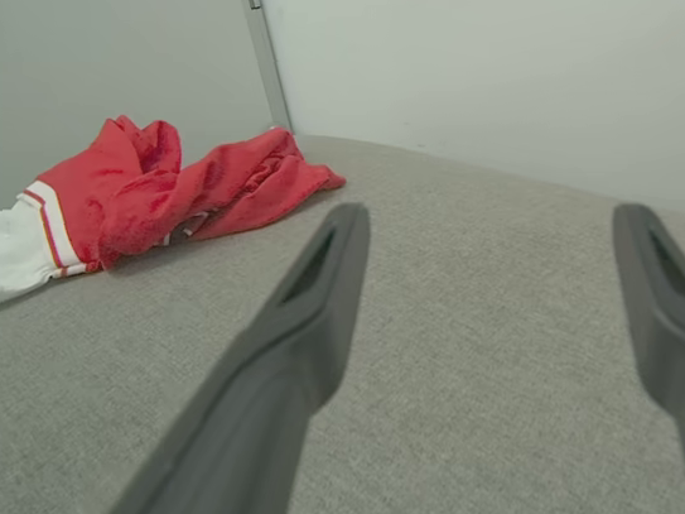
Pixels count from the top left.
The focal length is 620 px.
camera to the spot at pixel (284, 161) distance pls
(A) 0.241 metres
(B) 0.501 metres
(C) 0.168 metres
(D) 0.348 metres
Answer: (B) 0.501 metres
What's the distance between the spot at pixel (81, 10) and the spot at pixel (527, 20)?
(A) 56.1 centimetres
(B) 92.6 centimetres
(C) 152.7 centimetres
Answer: (A) 56.1 centimetres
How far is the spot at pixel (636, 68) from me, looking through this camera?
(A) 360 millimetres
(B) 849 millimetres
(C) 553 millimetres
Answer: (C) 553 millimetres
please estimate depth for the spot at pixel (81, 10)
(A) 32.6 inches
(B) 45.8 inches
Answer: (A) 32.6 inches
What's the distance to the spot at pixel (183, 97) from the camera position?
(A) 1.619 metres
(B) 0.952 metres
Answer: (B) 0.952 metres
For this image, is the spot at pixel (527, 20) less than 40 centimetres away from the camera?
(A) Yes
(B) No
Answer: (B) No
